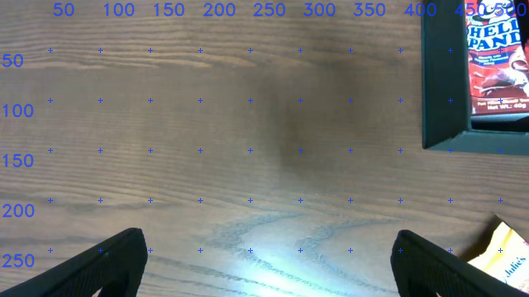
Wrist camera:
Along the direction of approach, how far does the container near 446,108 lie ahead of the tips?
17.7 cm
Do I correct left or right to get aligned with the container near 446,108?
right
